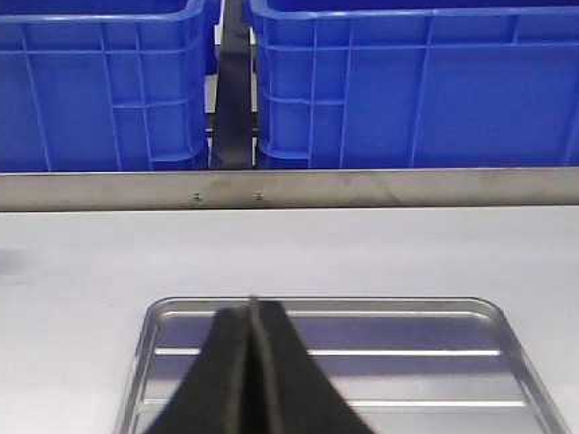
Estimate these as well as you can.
the spot at (x=476, y=118) z-depth (cm) = 58.9
the spot at (x=421, y=198) depth estimate (cm) = 61.7
the spot at (x=227, y=395) observed depth (cm) = 8.5
range to the spot at (x=372, y=418) (cm) = 37.7
estimated 3D distance, the spot at (x=308, y=265) to the spot at (x=421, y=198) (cm) = 15.3
point-to-point distance the spot at (x=372, y=418)–the spot at (x=476, y=118) (cm) = 31.1
lens-to-spot at (x=308, y=265) distance (cm) = 52.0
the spot at (x=257, y=355) depth from viewpoint (cm) = 9.5
